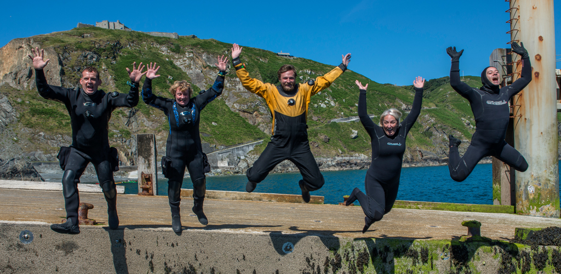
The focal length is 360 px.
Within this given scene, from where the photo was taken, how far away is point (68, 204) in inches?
182

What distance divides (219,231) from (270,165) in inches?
47.3

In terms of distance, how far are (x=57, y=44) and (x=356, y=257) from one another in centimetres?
8974

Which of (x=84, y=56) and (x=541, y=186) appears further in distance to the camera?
(x=84, y=56)

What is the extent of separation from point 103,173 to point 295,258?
290cm

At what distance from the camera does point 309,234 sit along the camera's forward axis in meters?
4.77

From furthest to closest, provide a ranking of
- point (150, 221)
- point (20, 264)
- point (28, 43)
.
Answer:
point (28, 43)
point (150, 221)
point (20, 264)

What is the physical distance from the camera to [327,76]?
5758mm

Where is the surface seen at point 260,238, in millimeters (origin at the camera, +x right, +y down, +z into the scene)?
(-265, 1341, 4719)

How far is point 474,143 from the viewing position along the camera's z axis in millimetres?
5605

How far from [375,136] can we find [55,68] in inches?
3235

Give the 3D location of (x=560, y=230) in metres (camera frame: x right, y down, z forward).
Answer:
(3.97, 1.32, 5.04)

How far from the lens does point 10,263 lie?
470 cm

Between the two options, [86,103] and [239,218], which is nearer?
[86,103]

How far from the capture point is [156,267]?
4.80 meters

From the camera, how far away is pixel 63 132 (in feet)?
196

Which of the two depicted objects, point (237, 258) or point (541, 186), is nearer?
point (237, 258)

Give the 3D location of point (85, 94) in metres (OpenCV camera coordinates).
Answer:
(-2.76, -0.60, 5.04)

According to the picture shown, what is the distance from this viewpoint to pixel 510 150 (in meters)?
5.48

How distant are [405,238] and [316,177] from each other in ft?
4.90

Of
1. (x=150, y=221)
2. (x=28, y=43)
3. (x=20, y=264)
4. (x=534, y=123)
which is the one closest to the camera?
(x=20, y=264)

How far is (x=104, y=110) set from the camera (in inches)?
199

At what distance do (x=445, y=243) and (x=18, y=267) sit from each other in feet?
18.6
